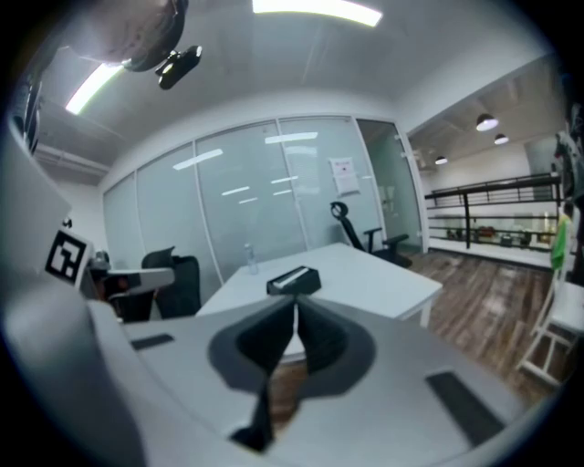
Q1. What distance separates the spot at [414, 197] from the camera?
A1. Looking through the camera, the spot at [414, 197] is about 1.81 metres away.

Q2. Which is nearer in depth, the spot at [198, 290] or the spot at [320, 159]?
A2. Of the spot at [198, 290] and the spot at [320, 159], the camera is closer to the spot at [198, 290].

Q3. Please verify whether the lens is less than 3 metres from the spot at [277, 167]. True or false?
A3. true

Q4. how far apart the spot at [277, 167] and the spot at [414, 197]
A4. The spot at [414, 197] lies at a distance from the spot at [277, 167] of about 2.19 metres.

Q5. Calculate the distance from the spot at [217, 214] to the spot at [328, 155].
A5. The Euclidean distance from the spot at [217, 214] to the spot at [328, 155] measures 1.51 metres.

